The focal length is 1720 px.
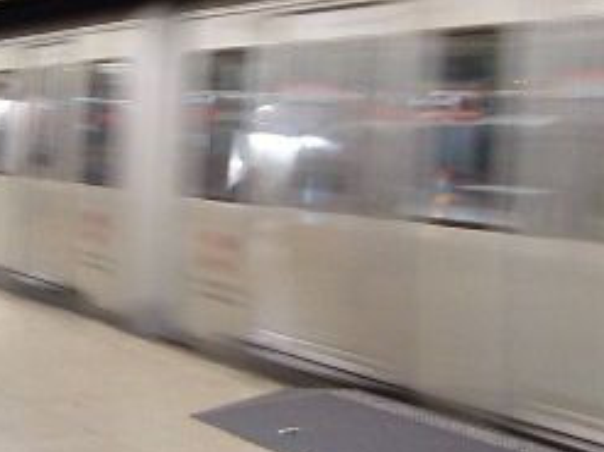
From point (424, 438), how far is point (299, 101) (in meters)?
2.56

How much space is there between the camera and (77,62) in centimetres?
1353

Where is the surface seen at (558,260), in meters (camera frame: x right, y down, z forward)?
(1.11, 0.15, 7.55)

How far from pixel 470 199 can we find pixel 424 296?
61cm

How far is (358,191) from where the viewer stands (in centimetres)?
925

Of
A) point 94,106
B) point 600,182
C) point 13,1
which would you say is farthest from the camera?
point 13,1

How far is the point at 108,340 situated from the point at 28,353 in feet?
2.59

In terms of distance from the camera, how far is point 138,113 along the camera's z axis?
1204cm

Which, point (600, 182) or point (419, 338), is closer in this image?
point (600, 182)

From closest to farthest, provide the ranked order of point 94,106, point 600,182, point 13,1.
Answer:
point 600,182
point 94,106
point 13,1

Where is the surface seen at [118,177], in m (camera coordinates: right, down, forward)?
(-1.34, -0.36, 12.51)

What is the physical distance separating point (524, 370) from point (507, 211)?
73 centimetres

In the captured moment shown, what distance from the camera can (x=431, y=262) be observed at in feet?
28.0

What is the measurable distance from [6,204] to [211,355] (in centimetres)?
515

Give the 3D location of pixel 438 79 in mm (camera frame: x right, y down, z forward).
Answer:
(674, -726, 8549)

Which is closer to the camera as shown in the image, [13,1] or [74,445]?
[74,445]

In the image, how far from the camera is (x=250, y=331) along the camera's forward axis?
10432 mm

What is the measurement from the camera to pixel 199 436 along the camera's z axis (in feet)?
27.4

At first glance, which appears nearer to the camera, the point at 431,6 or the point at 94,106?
the point at 431,6

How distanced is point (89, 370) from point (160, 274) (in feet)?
5.26

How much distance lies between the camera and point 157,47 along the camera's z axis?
11.8 m

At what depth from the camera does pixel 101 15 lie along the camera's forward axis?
518 inches

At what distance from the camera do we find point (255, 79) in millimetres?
10366
